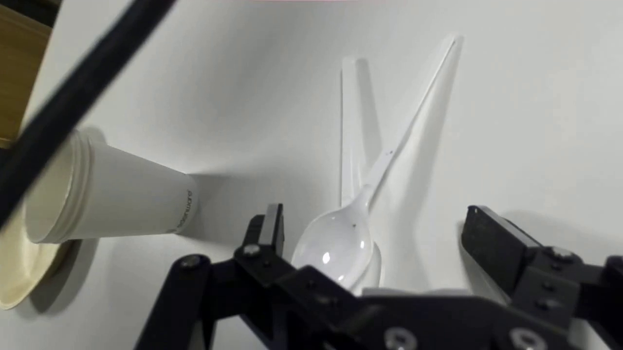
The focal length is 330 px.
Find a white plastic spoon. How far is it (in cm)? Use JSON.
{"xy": [334, 246], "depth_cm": 18.1}
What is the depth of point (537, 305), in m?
0.082
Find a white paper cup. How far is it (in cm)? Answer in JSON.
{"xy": [104, 193], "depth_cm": 21.7}
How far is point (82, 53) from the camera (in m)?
0.544
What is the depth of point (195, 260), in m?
0.107
